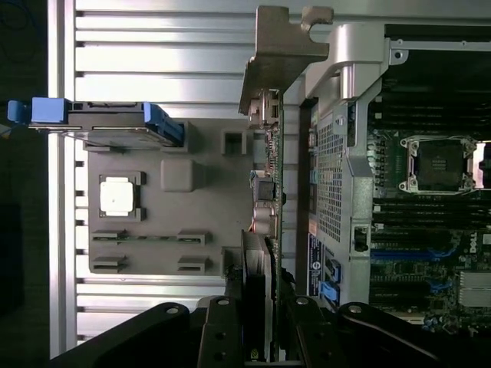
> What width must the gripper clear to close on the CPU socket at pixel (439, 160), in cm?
8.1 centimetres
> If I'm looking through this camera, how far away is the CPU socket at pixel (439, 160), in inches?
15.0 inches
